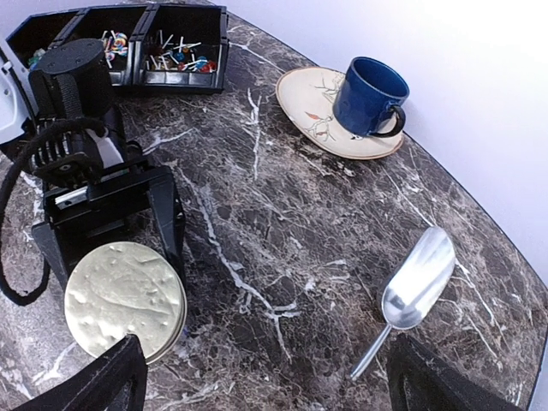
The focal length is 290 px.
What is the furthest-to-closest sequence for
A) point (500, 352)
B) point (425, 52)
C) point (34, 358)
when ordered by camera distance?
point (425, 52), point (500, 352), point (34, 358)

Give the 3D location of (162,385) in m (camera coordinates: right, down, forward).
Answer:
(-0.087, 0.151, 0.205)

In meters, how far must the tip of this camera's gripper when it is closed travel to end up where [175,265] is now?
0.124

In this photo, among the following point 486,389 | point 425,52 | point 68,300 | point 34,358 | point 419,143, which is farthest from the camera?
point 419,143

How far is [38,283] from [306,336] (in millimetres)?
262

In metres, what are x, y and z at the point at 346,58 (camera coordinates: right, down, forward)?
(0.148, -0.271, 0.481)

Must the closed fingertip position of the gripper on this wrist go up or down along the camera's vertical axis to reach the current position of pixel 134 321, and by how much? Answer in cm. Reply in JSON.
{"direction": "down", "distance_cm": 2.0}

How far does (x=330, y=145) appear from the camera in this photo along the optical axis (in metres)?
0.369

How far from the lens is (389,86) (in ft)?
1.228

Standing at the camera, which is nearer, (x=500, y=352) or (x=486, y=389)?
(x=486, y=389)

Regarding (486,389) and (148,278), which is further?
(486,389)

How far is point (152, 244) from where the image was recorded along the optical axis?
0.269 m

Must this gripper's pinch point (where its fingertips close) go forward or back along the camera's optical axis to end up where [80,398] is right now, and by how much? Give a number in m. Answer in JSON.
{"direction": "back", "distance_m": 0.040}

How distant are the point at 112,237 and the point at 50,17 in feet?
1.418

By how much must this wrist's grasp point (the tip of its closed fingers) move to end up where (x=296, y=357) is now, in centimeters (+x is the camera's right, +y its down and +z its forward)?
(2.8, 8.6, 14.8)

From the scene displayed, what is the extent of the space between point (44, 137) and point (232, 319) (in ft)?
0.679

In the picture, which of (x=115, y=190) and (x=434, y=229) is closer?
(x=115, y=190)

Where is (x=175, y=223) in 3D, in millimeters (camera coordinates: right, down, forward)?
(-66, 13, 209)

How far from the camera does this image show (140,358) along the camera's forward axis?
0.303 feet

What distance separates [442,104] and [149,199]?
45.3cm

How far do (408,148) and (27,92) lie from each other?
512 mm

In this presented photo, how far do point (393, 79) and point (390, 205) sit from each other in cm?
18.3

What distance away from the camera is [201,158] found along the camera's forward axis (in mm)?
333

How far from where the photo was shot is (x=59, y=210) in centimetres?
20.0

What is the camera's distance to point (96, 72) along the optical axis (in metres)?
0.193

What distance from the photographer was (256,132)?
1.227 ft

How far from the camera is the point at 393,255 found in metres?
0.321
